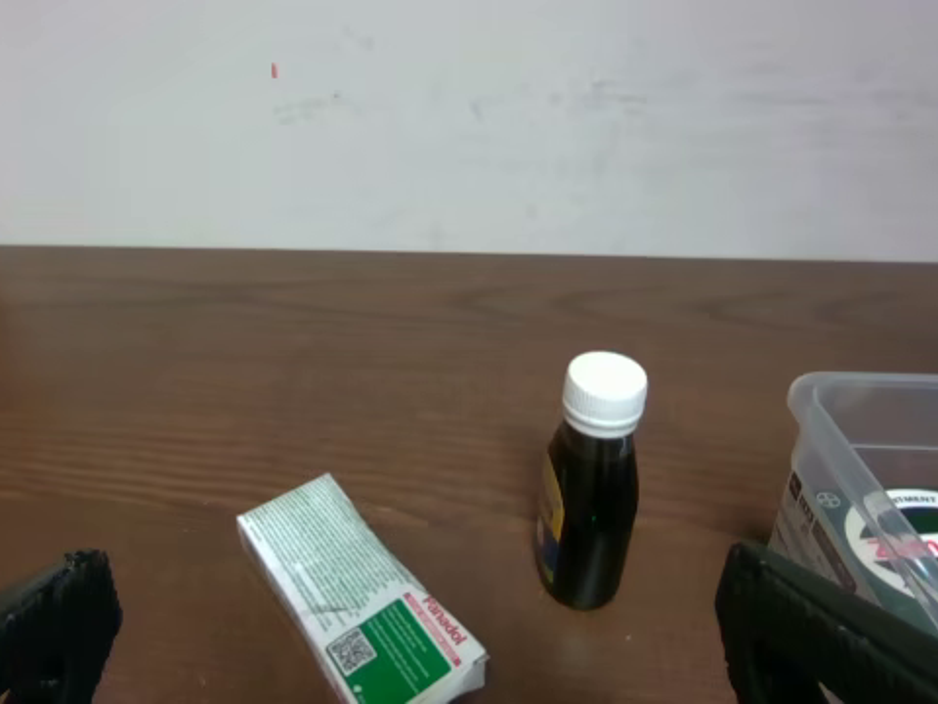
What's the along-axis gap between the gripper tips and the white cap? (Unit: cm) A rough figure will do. 13
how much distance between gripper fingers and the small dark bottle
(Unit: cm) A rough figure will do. 17
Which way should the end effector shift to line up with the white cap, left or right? right
